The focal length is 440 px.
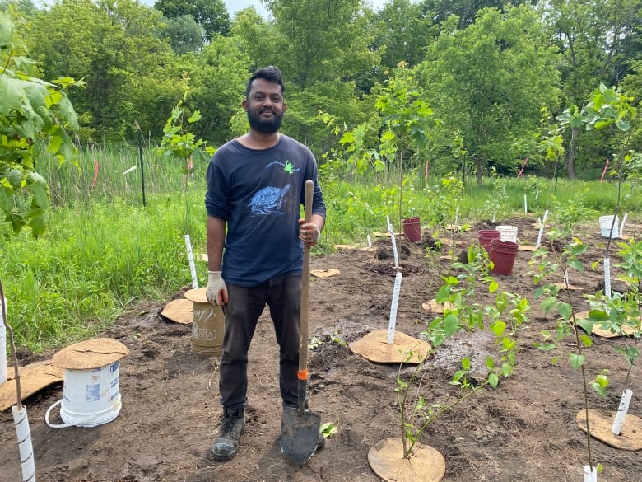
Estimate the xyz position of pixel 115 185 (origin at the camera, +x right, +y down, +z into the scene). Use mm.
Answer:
(-3942, -1059, 8430)

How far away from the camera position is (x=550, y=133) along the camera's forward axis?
4230 millimetres

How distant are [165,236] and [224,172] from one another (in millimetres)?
3622

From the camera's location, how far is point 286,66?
45.3ft

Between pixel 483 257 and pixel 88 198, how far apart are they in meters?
7.00

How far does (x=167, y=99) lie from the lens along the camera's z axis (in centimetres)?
1725

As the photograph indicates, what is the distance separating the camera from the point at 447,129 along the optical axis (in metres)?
13.6

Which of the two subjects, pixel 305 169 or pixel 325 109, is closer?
pixel 305 169

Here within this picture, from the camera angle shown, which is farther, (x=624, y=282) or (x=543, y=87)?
(x=543, y=87)

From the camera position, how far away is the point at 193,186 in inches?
416

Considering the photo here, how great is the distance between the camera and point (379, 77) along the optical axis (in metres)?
26.6

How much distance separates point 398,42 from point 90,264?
1111 inches

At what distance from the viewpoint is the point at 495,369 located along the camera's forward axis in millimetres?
3145

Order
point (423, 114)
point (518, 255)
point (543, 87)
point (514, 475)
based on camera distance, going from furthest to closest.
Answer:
point (543, 87), point (518, 255), point (423, 114), point (514, 475)

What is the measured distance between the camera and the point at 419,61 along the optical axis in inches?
1108

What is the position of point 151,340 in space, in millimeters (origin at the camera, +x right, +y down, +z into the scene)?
(-1451, 855, 3768)

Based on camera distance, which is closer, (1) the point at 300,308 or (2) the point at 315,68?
(1) the point at 300,308

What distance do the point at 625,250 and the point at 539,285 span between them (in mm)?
3346

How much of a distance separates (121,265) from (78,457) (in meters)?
2.65

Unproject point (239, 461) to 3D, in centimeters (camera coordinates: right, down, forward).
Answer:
(-42, 116, 230)

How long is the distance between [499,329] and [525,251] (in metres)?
5.80

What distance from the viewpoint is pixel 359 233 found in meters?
8.23

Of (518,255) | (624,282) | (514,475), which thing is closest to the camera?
(514,475)
